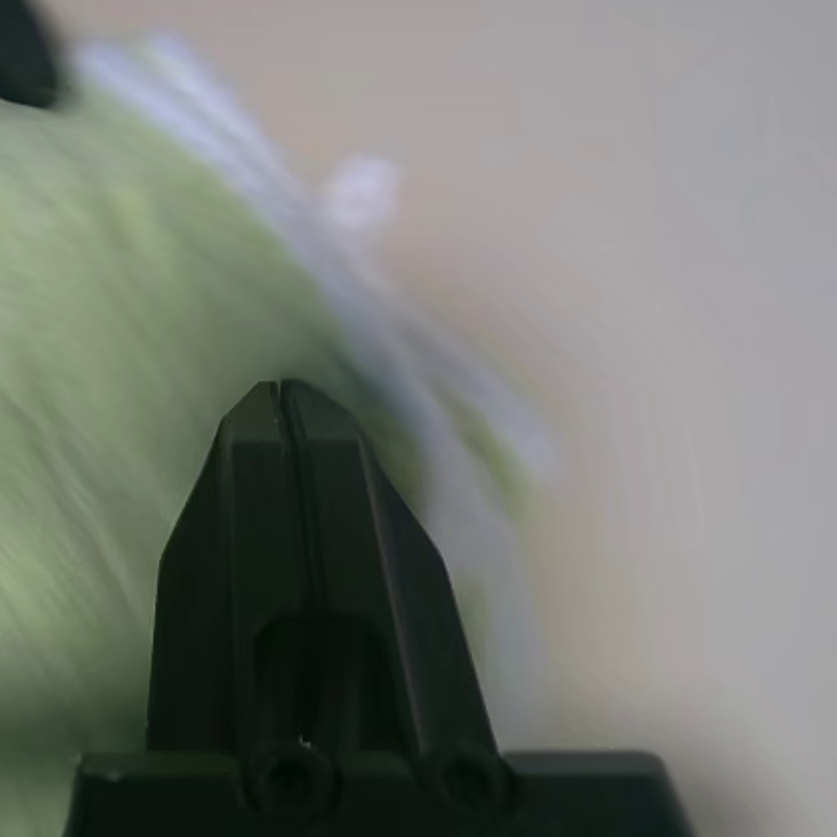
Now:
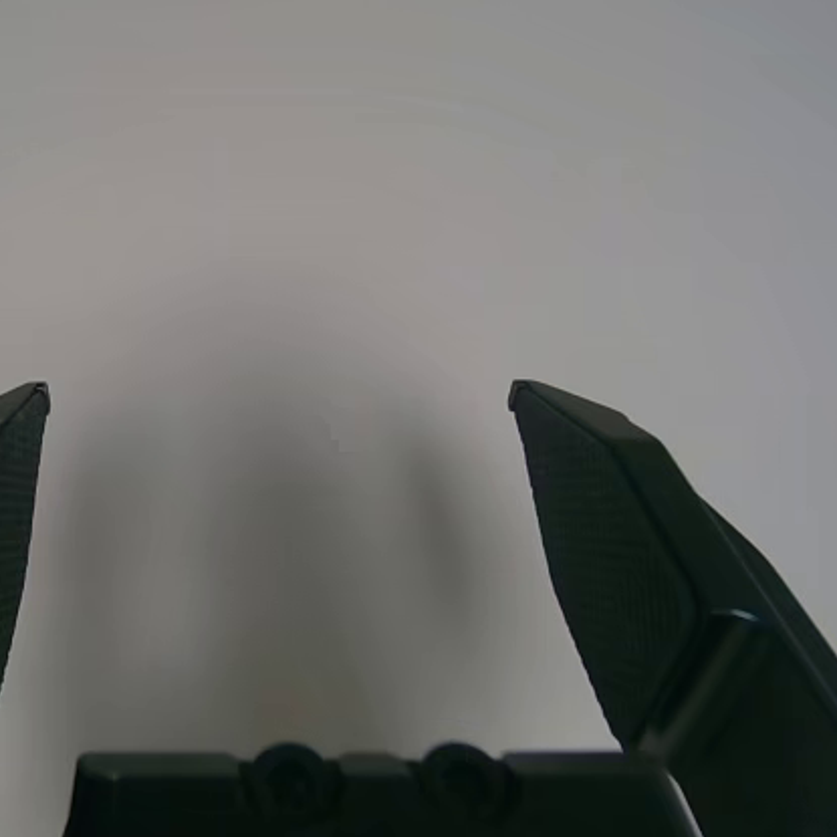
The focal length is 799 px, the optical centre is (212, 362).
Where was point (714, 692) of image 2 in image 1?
on the gripper
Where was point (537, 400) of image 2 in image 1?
on the gripper
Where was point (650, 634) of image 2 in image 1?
on the gripper
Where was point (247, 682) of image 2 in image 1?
out of view
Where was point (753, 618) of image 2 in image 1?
on the gripper
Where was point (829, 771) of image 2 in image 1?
on the gripper
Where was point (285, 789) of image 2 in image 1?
on the gripper
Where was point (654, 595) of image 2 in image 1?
on the gripper
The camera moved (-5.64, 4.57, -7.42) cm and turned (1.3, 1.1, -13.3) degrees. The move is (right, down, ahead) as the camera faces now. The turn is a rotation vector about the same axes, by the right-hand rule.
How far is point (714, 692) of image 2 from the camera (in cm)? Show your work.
Same point in image 1: it moves with the camera, so can't triangulate
Depth by eye ≈ 7.7 cm
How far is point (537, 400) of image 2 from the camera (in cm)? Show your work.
Same point in image 1: it moves with the camera, so can't triangulate
Depth by eye ≈ 12.0 cm
